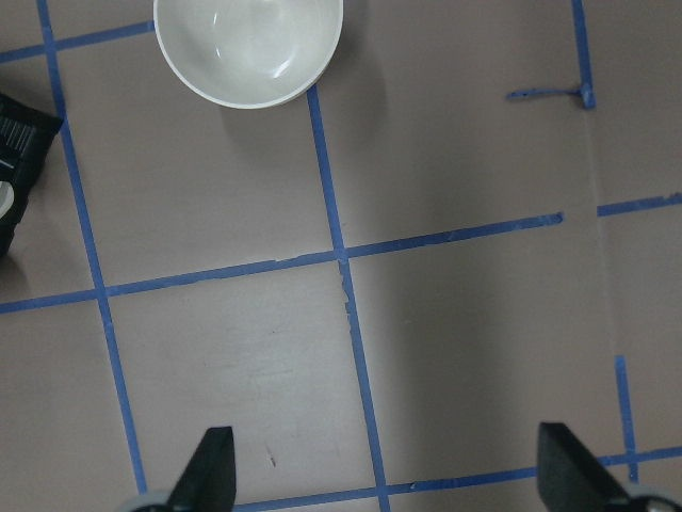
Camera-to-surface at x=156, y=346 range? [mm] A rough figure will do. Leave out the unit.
486
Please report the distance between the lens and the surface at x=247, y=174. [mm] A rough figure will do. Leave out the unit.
463
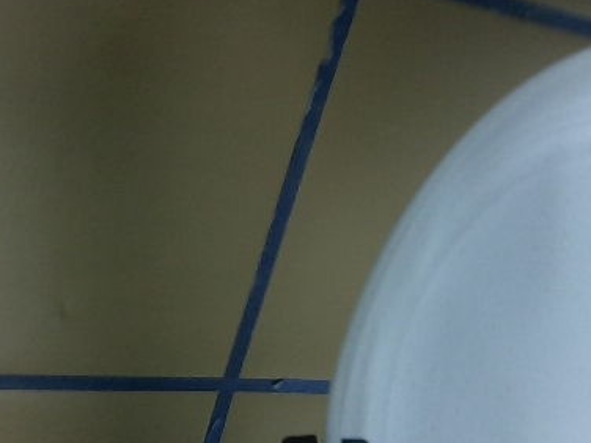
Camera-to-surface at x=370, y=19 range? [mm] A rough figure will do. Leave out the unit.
357
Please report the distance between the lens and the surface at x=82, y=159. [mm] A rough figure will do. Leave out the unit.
338
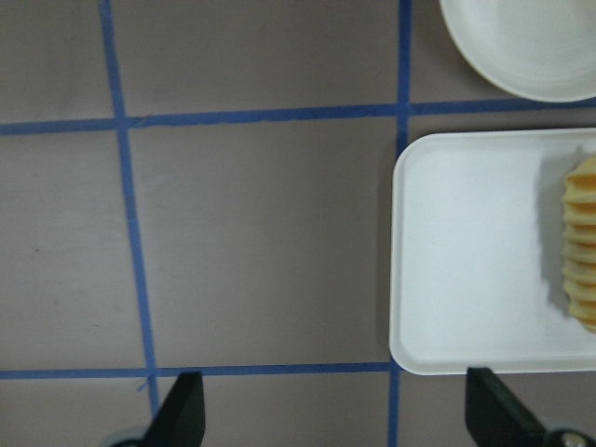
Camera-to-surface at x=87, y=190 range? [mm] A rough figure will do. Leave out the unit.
383
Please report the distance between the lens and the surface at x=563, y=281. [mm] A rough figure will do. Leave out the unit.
384
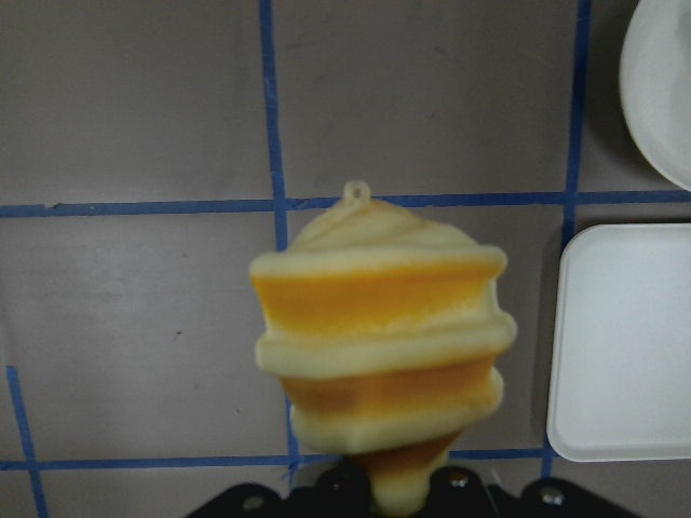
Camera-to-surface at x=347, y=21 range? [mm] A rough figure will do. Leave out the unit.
373
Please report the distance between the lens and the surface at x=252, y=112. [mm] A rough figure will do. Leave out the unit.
389
